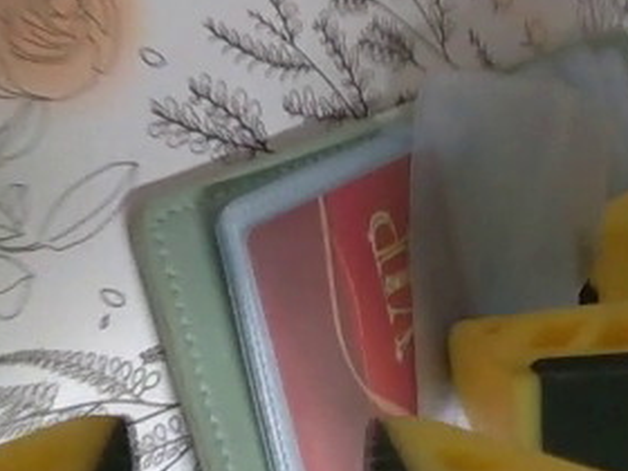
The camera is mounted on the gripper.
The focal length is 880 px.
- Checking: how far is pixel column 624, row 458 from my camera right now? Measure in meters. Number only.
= 0.143
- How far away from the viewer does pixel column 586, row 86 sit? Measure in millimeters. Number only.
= 231
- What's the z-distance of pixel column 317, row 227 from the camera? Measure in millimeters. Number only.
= 164
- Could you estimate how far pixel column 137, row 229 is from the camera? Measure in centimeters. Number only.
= 14.4
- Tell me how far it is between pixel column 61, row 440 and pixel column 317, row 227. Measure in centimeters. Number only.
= 8.6
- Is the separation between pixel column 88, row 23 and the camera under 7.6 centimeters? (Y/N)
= N
